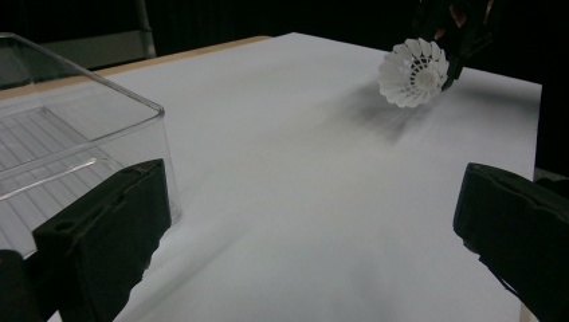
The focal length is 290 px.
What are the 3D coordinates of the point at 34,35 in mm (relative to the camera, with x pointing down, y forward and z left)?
(-562, 1293, 1119)

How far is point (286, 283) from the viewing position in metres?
0.162

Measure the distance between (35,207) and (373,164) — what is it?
0.233 metres

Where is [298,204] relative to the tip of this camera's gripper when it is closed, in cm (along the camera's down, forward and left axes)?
(2.4, 10.1, -0.1)

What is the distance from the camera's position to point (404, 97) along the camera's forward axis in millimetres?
296

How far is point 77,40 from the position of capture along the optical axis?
1.402 metres

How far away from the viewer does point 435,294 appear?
16.3 centimetres

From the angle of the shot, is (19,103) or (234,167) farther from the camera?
(19,103)

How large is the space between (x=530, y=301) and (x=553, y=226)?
0.065 ft

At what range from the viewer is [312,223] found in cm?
20.0

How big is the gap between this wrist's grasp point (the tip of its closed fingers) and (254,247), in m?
0.087

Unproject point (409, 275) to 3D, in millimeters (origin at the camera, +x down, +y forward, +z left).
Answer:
(68, 171, -74)

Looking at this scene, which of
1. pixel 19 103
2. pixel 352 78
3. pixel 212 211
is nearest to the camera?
pixel 212 211

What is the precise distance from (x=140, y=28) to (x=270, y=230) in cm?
172.6

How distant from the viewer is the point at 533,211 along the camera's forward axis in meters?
0.064

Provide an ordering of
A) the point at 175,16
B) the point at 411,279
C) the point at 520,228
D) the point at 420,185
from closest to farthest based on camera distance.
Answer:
the point at 520,228, the point at 411,279, the point at 420,185, the point at 175,16

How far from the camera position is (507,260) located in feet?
0.233

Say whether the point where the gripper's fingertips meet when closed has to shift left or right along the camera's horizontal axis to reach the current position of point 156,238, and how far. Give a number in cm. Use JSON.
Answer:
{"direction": "left", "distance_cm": 4.5}

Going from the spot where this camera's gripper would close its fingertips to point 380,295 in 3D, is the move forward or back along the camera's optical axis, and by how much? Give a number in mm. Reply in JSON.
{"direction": "forward", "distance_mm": 46}

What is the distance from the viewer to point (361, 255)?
18.1 cm

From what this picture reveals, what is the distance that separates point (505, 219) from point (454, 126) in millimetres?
304

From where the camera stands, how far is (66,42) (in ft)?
4.530

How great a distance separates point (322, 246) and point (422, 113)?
252mm

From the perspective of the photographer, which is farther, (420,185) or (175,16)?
(175,16)

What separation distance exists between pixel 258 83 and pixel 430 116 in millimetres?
226

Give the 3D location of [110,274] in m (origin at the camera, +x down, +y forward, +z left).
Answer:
(0.024, 0.063, 0.038)
